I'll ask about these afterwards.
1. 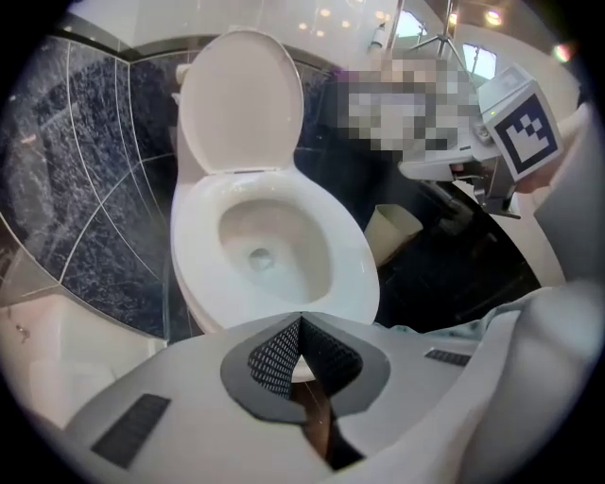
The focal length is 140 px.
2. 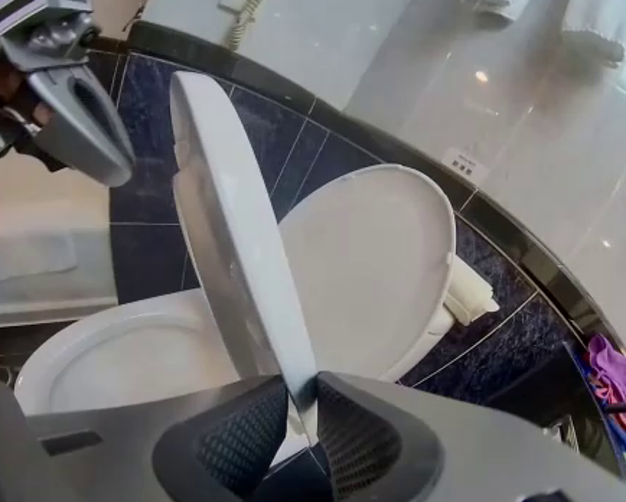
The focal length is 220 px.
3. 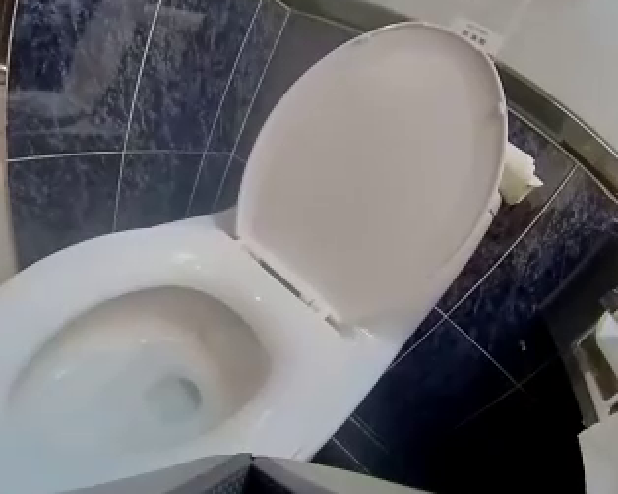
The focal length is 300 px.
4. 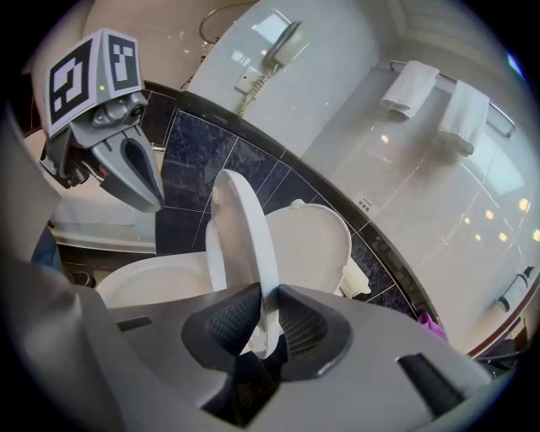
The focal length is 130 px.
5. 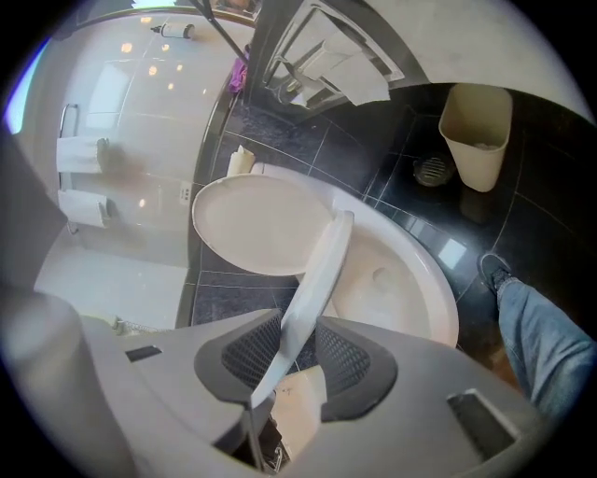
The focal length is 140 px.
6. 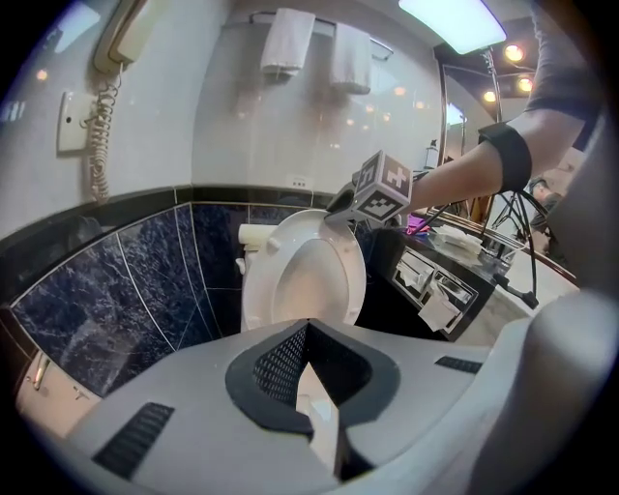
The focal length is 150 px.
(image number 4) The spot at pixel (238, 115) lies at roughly 33 centimetres from the camera.
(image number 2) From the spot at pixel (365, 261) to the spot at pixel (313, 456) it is 74 centimetres.
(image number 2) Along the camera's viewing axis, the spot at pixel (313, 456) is 58 centimetres out.
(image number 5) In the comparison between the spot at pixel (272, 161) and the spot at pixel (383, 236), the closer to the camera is the spot at pixel (383, 236).
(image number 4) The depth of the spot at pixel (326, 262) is 30 centimetres.
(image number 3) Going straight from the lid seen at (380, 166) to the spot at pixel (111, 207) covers 57 centimetres.
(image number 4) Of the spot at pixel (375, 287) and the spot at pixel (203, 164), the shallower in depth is the spot at pixel (375, 287).
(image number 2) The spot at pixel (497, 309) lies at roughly 34 centimetres from the camera.
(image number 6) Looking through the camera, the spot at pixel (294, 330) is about 9 centimetres away.
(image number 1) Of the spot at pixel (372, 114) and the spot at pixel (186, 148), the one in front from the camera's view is the spot at pixel (186, 148).
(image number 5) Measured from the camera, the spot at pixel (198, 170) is 46 centimetres away.
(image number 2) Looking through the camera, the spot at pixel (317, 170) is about 71 centimetres away.
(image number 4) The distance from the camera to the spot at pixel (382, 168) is 36 centimetres.
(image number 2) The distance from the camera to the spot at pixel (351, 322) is 35 centimetres.
